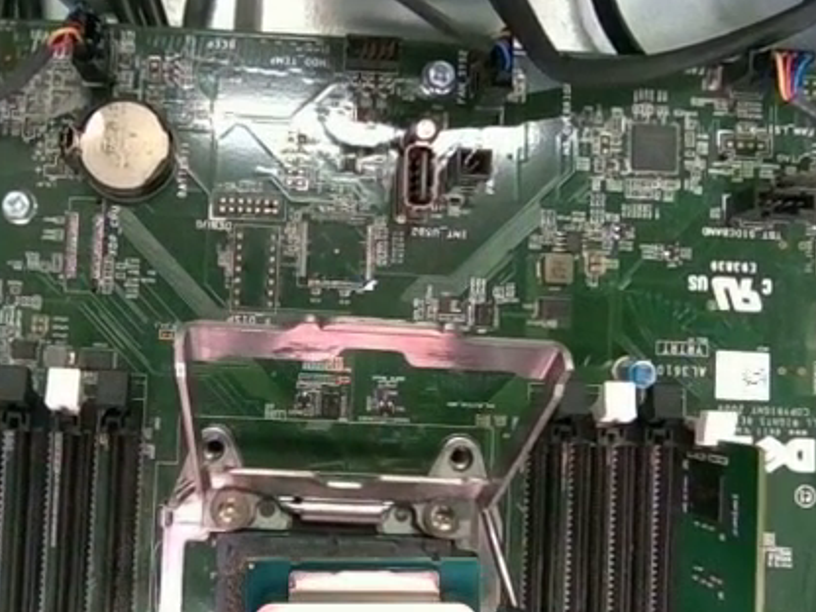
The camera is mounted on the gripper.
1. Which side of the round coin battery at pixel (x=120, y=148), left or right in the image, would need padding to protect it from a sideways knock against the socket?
right
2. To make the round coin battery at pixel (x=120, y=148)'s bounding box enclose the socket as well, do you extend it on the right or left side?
right
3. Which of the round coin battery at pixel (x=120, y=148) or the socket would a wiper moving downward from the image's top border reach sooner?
the round coin battery
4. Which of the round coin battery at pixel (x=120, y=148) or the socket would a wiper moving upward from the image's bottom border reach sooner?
the socket
